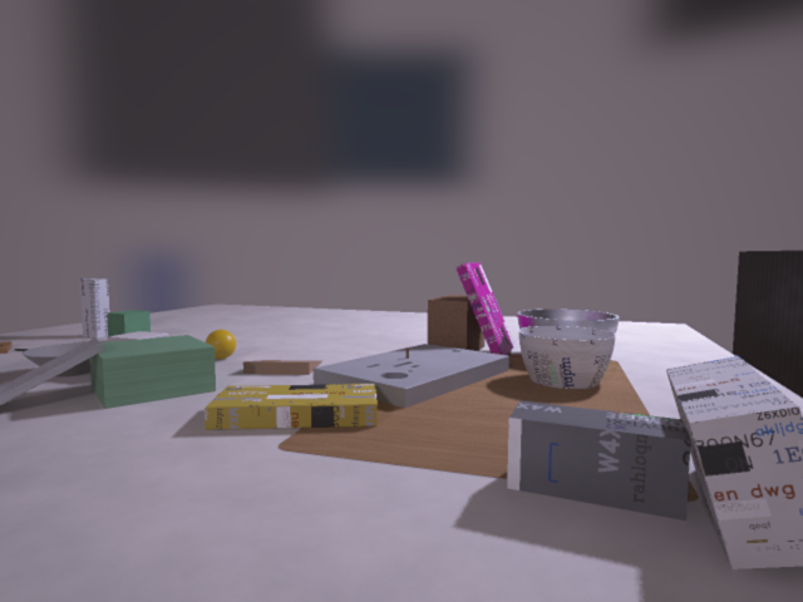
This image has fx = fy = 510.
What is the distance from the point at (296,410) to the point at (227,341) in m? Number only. 0.316
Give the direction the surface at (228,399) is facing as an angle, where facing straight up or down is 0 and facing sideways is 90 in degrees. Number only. 0
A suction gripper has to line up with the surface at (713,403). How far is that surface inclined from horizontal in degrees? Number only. 17
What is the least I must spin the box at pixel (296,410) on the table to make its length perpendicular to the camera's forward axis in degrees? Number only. 4
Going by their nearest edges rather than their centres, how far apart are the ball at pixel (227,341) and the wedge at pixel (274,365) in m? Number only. 0.045
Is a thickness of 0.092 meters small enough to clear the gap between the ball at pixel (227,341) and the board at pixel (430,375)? Yes
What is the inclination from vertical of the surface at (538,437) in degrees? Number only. 0
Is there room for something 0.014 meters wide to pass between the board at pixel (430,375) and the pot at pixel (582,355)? Yes
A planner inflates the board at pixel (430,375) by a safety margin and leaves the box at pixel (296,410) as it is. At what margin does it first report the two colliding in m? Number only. 0.007
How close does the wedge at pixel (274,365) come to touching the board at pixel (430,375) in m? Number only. 0.043
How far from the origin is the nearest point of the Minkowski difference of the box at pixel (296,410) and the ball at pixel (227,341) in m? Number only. 0.220
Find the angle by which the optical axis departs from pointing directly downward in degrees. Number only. 85
